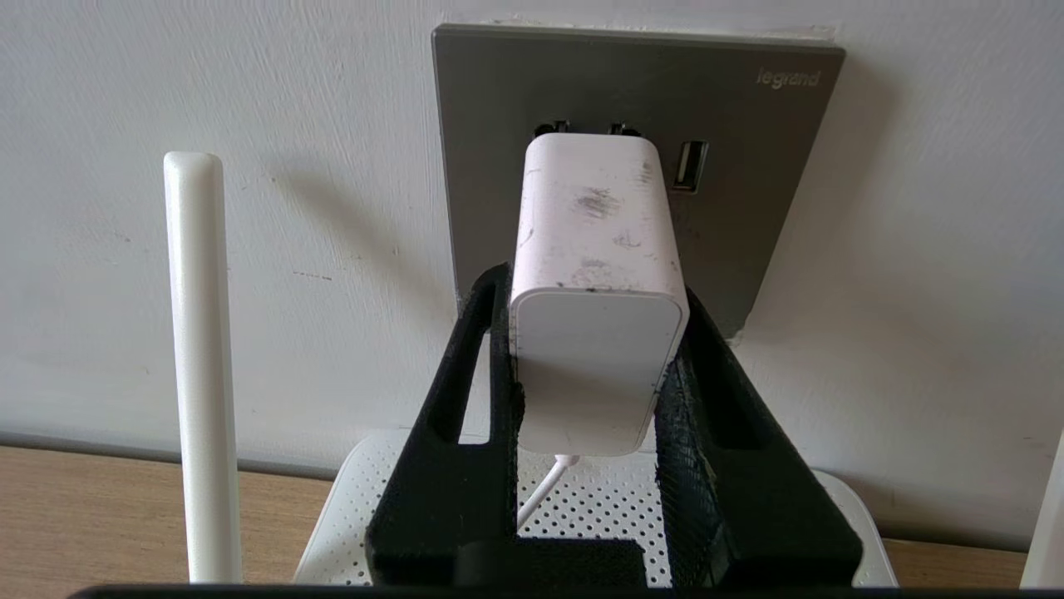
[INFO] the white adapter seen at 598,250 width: 2.9 cm.
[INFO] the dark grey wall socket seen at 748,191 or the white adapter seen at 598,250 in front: The white adapter.
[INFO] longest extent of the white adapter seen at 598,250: 6.9 cm.
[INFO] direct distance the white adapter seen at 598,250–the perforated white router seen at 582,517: 13.5 cm.
